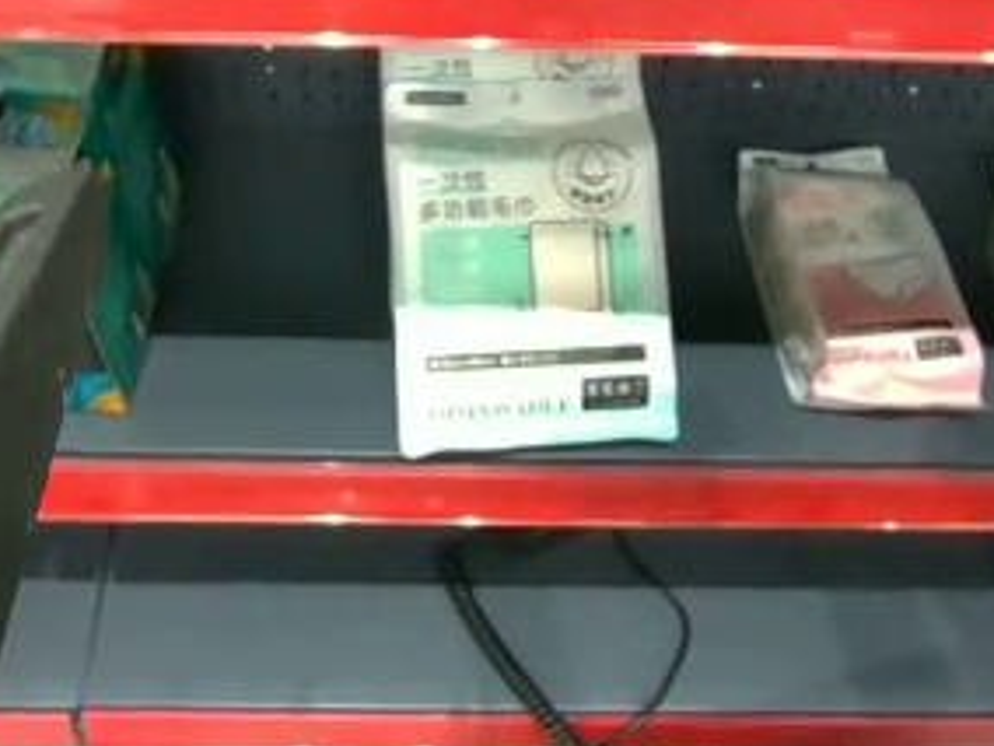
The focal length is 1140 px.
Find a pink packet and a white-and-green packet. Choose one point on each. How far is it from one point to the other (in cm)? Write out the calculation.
Pink packet: at (859, 278), depth ≈ 76.9 cm
White-and-green packet: at (537, 243), depth ≈ 71.7 cm
Offset across the image ≈ 22.2 cm
Depth offset = 76.9 − 71.7 = 5.2 cm
Straight-line distance = √(offset across the image² + depth offset²) = √(22.2² + 5.2²) = 22.8 cm
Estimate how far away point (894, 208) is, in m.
0.806
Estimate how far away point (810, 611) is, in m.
1.079
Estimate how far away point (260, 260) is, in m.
0.803
